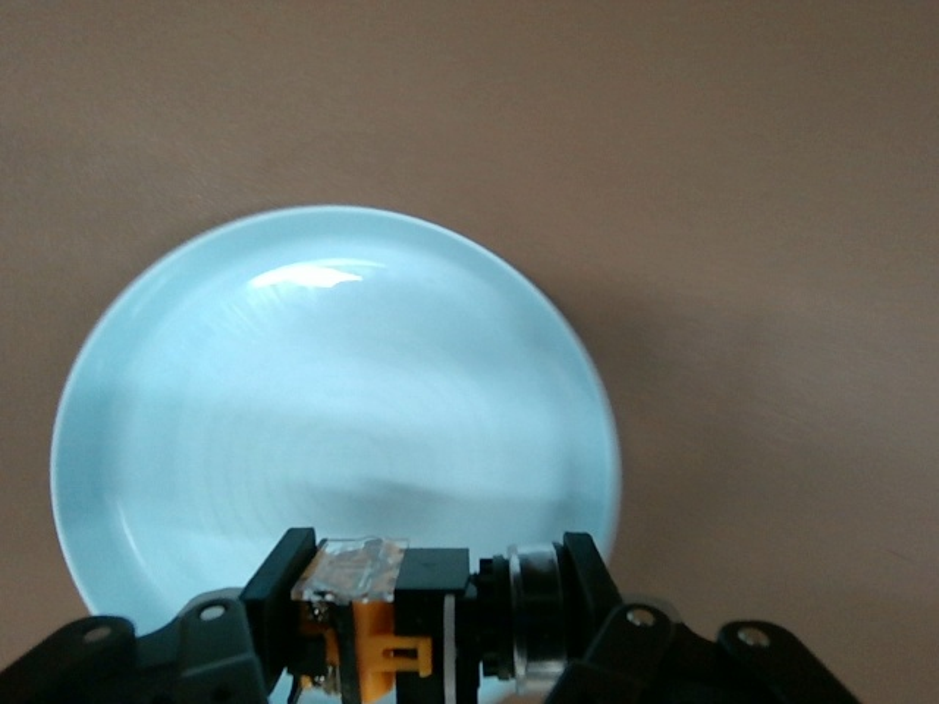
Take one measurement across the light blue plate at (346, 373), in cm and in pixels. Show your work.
Physical size ≈ 17.5 cm
Opposite edges: (53, 448), (588, 355)
Apparent size = √((588 - 53)² + (448 - 355)²) = 543 px
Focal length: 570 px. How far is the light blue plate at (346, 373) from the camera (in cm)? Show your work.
Depth = focal length × physical size / apparent size = 570 × 17.5 / 543 = 18.4 cm
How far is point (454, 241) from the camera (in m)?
0.185
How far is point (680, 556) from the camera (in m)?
0.220
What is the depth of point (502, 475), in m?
0.204
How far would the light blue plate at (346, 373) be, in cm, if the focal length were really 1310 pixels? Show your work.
Depth = focal length × physical size / apparent size = 1310 × 17.5 / 543 = 42.2 cm
